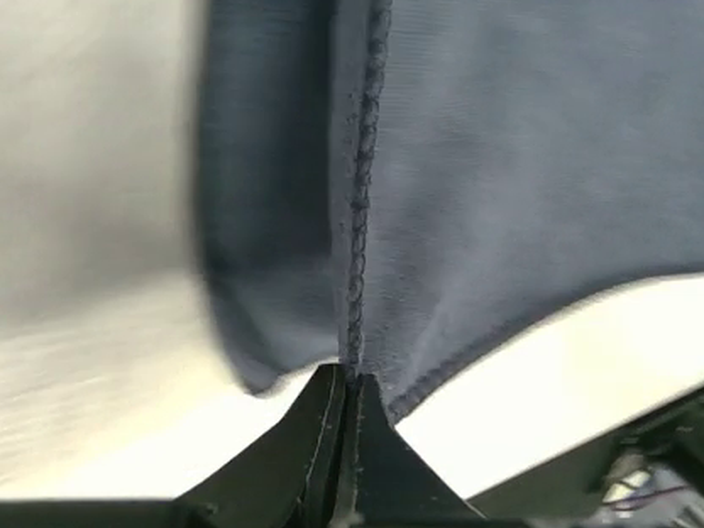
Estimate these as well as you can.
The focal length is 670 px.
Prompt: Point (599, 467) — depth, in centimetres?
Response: I'd estimate 48.1 cm.

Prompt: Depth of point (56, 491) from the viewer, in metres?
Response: Maybe 0.182 m.

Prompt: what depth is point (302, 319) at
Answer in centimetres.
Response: Approximately 18.1 cm.

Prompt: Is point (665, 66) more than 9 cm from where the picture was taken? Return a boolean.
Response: true

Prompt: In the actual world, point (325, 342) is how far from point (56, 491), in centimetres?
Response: About 8.6 cm, straight-line.

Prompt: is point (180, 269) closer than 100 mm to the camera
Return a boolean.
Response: false

